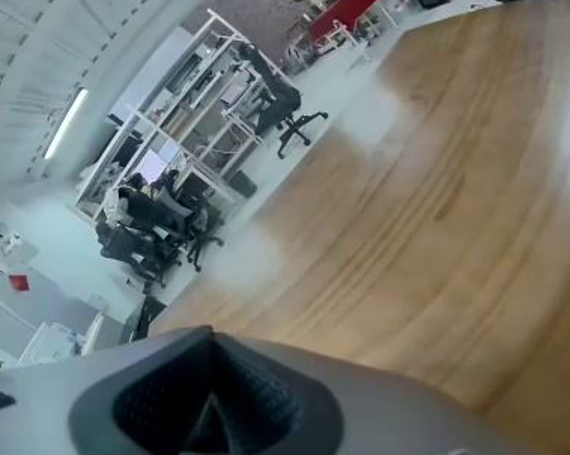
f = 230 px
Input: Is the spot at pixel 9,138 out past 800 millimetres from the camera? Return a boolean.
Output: true
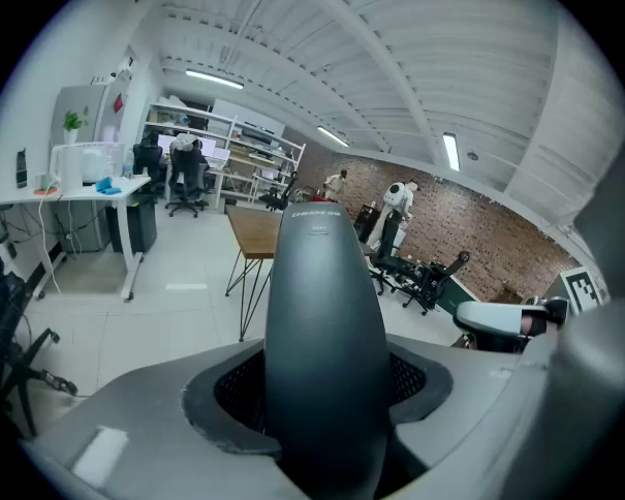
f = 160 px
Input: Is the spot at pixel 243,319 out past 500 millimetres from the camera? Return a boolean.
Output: true
